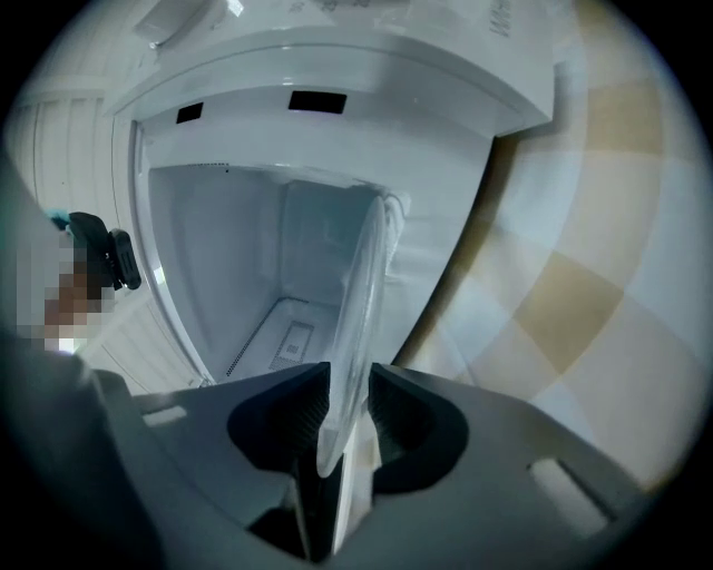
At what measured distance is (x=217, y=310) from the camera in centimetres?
19.5

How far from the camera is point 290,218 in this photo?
321 millimetres

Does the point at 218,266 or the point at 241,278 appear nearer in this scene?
the point at 218,266

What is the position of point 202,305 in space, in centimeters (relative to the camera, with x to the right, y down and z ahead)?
(-18.8, 2.9, 16.3)

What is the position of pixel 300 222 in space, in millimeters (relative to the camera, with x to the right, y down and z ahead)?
(-112, -122, 324)

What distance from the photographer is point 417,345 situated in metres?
0.13

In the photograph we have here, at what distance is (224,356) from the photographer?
0.681 feet

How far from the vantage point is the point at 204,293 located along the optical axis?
0.17 meters

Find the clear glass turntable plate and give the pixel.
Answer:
[362,302]

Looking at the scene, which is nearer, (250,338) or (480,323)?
(480,323)

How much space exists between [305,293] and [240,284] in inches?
6.97

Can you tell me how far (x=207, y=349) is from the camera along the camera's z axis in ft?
0.56

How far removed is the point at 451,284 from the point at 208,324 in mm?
272

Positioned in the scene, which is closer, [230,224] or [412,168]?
[412,168]

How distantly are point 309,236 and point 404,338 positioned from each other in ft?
0.98

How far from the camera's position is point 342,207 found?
0.31 metres

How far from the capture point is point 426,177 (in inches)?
2.52

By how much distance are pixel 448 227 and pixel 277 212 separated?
32.5cm
